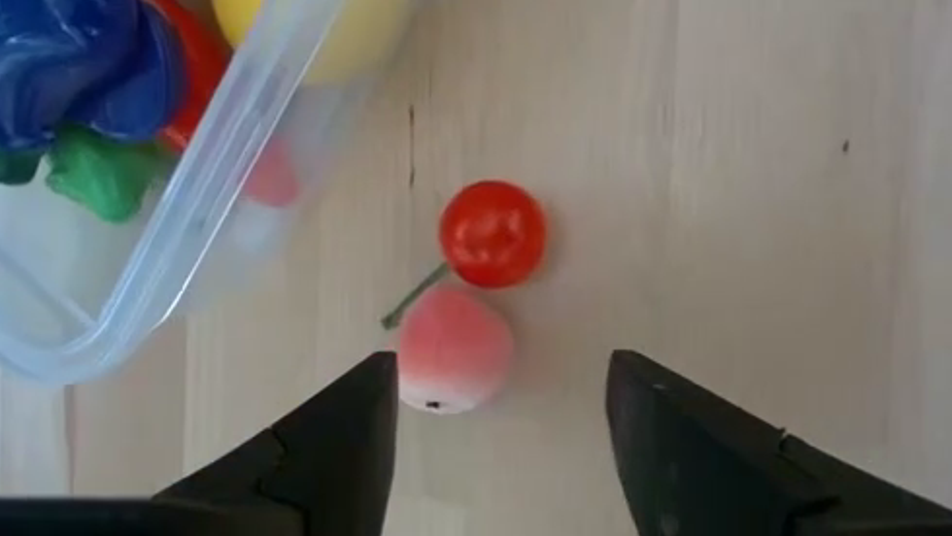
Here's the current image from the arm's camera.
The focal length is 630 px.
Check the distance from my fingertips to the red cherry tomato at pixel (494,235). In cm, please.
4.4

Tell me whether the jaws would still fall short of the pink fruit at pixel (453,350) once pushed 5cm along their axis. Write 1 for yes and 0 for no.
0

